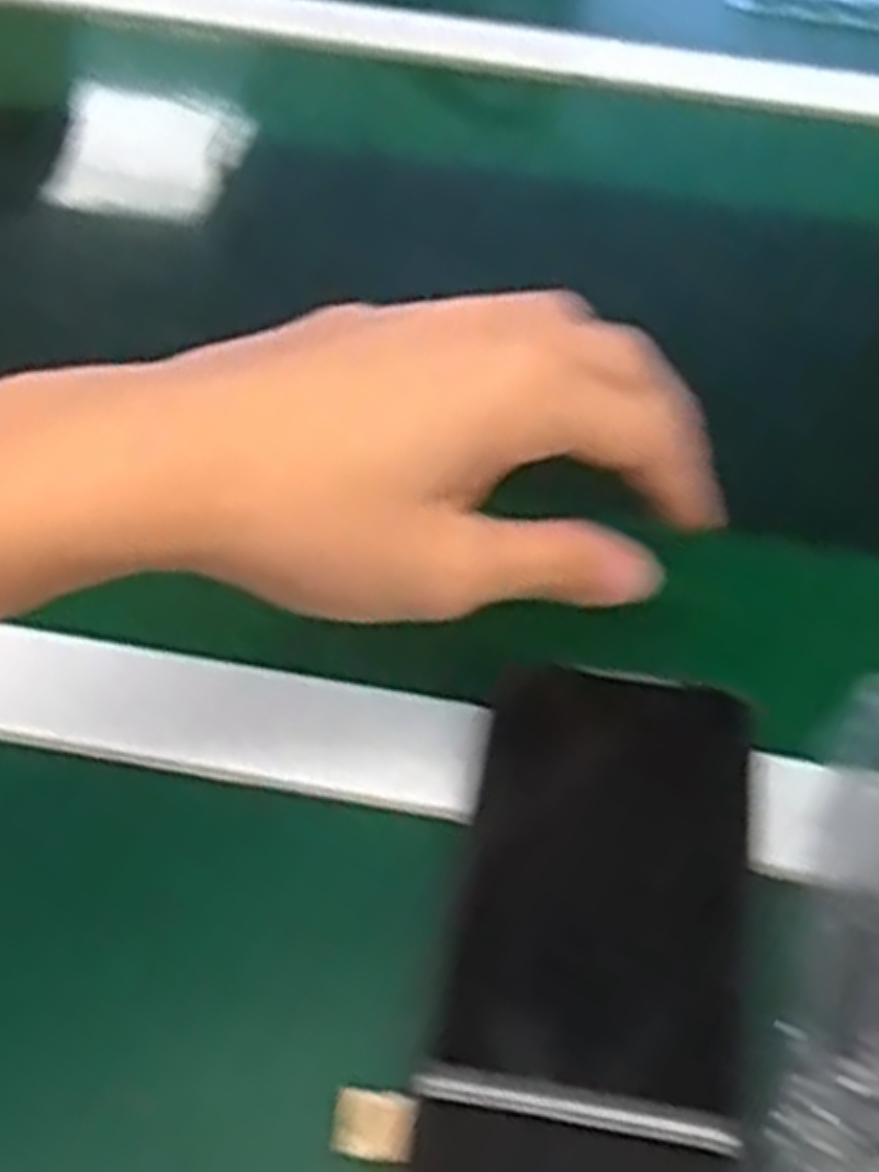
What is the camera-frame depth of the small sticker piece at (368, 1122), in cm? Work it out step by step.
Edges: (331, 1126), (414, 1126)
True span parallel to the image plane ≈ 2.0 cm
Span in pixels = 414 - 331 = 83 px
Focal length ≈ 1410 px
Depth = focal length × true span / span in pixels = 1410 × 2.0 / 83 = 34.0 cm
